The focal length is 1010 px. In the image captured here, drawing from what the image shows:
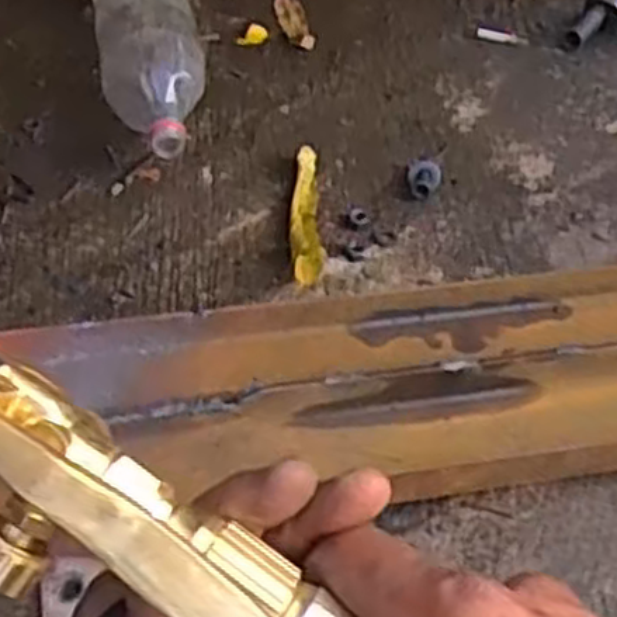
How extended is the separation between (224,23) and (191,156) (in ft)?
0.677

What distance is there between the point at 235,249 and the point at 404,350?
0.162 meters

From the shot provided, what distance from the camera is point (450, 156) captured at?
88.3 centimetres

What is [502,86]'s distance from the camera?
0.949m

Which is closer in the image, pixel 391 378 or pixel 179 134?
pixel 391 378

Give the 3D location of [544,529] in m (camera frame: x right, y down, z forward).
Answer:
(0.152, 0.142, 0.655)

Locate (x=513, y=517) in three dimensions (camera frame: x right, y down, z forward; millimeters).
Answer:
(133, 135, 659)

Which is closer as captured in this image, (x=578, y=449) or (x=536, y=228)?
(x=578, y=449)

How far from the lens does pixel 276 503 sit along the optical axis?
0.265m

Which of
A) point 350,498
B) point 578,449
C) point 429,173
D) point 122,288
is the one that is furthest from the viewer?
point 429,173

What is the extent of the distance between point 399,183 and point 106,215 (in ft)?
0.811

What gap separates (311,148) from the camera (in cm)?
86.5

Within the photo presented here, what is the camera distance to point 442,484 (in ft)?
2.104

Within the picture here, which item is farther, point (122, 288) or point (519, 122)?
point (519, 122)

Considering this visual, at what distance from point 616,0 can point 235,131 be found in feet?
1.463

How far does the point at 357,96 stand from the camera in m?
0.932

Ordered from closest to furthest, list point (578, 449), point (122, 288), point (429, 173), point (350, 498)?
point (350, 498), point (578, 449), point (122, 288), point (429, 173)

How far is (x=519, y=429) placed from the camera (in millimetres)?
694

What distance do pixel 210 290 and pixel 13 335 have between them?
161 millimetres

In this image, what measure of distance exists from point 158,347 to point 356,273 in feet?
0.571

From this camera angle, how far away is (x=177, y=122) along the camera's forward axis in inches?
32.14

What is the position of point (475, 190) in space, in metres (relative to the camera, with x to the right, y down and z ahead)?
(0.142, -0.101, 0.859)

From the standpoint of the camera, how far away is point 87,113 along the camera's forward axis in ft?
2.901
